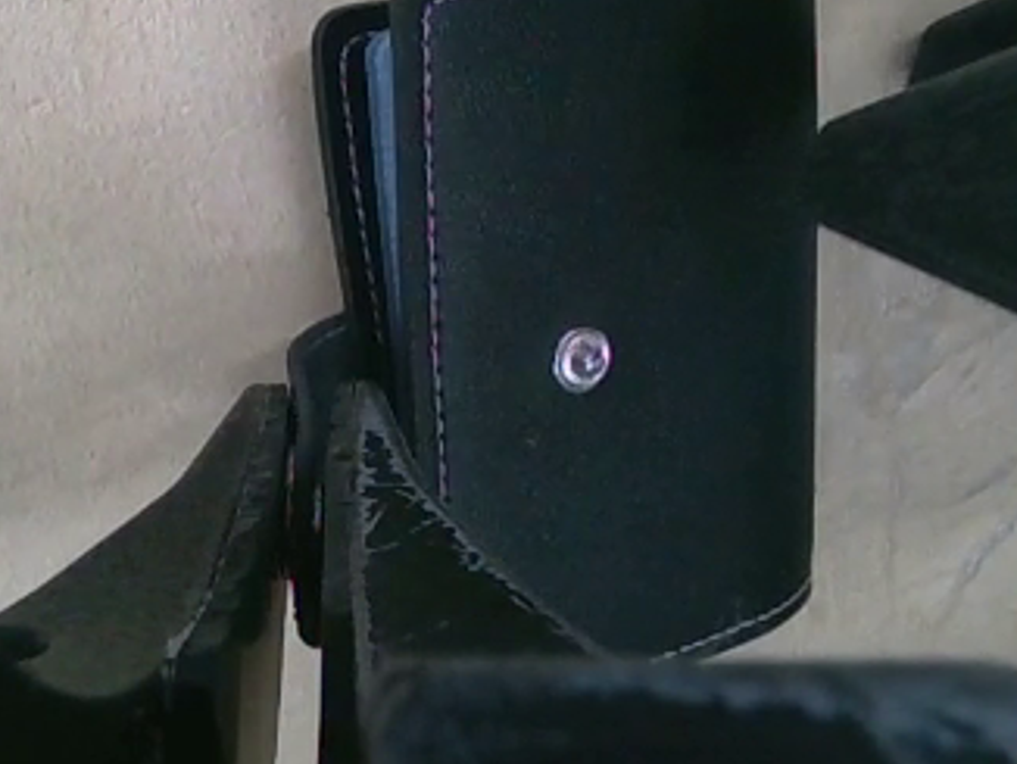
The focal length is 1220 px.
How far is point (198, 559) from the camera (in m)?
0.09
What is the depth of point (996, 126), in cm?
13.0
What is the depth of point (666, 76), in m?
0.16
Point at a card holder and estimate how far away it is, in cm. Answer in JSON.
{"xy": [569, 163], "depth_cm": 16.0}
